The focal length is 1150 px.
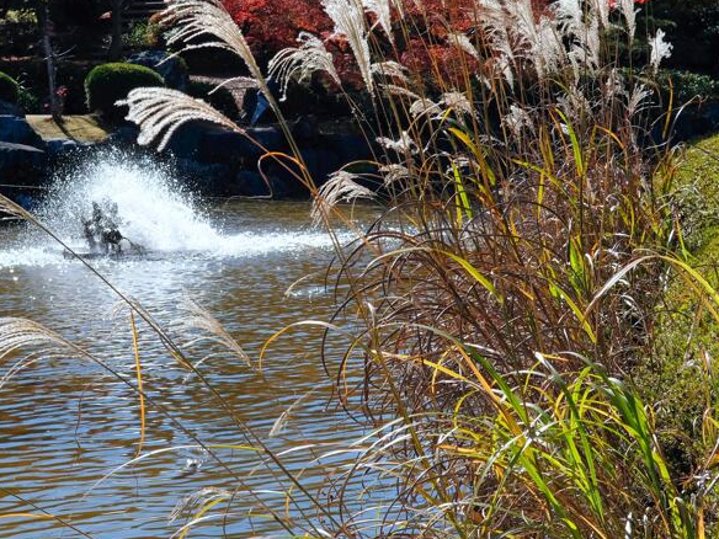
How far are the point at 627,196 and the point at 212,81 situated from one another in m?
18.6

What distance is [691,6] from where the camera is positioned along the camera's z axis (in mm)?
22306

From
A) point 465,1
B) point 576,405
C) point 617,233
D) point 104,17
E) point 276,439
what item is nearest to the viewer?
point 576,405

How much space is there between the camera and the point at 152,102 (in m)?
2.62

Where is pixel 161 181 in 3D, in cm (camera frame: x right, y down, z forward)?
(-305, -136, 1760)

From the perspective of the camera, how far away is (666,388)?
3.46 meters

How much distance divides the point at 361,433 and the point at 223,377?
1.49m

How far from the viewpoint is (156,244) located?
1266cm

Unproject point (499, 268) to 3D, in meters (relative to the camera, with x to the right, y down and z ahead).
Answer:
(0.35, 0.00, 2.87)

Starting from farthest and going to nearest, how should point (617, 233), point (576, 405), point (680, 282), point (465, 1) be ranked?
point (465, 1) → point (680, 282) → point (617, 233) → point (576, 405)

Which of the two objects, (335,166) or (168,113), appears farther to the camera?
(335,166)

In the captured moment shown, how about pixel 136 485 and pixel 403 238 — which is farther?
pixel 136 485

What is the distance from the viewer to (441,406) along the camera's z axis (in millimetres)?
3645

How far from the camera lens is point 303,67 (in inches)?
131

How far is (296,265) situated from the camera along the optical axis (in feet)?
35.3

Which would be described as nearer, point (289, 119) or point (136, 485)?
point (136, 485)

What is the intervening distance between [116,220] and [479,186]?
10584 millimetres

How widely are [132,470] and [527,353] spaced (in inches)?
101

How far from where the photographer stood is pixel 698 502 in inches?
117

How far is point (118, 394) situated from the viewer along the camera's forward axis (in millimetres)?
6499

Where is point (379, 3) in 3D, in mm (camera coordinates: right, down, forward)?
(57, -744, 3178)

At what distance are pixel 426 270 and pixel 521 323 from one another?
17.8 inches

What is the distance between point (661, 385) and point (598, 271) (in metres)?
0.51
